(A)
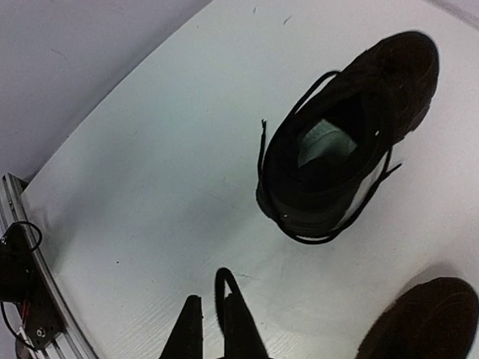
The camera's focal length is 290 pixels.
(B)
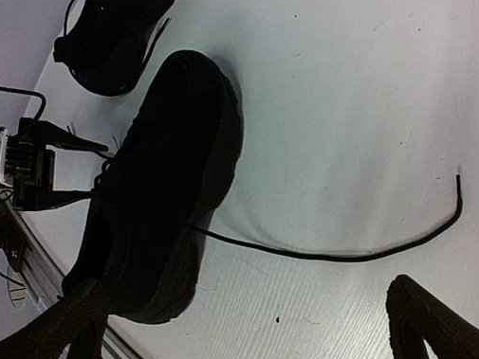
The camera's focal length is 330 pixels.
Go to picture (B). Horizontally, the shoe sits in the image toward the left.
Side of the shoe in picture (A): right.
